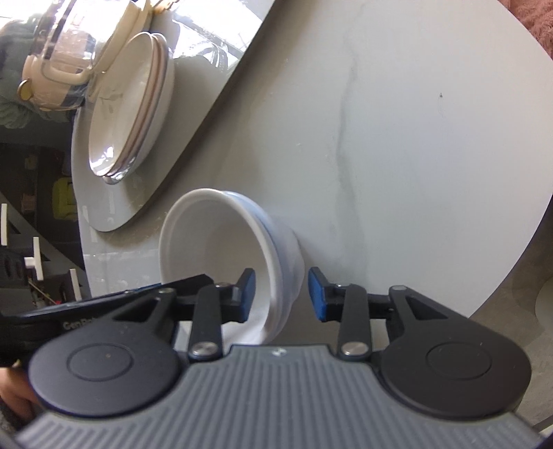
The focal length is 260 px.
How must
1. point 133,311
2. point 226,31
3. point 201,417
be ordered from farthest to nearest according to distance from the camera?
point 226,31
point 133,311
point 201,417

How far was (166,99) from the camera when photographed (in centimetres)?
19.4

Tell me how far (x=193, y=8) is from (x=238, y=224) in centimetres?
29.6

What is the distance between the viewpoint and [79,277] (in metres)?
1.157

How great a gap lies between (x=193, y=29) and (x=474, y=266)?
0.350m

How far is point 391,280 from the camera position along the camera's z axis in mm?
141

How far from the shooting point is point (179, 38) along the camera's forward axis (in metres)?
0.244

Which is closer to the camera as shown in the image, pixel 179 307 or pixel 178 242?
pixel 179 307

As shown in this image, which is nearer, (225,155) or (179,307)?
(179,307)

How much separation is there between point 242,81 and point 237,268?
159 millimetres

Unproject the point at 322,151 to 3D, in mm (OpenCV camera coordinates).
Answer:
(29, -44, 171)

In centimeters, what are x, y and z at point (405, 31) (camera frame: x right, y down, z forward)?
(9.3, -13.6, 13.7)

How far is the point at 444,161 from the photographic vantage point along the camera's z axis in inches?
5.09

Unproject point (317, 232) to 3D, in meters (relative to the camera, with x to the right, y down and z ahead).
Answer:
(0.025, 0.012, 0.168)

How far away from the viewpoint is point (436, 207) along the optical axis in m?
0.131

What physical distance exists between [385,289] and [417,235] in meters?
0.038

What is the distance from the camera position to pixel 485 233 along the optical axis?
0.374ft

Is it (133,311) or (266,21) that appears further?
(266,21)

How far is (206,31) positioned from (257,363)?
29.6cm

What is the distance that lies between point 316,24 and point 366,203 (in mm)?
158

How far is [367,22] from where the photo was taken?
151mm

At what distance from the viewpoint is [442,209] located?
12.9cm

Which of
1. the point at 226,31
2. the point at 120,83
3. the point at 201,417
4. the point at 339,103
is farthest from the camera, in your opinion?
the point at 120,83
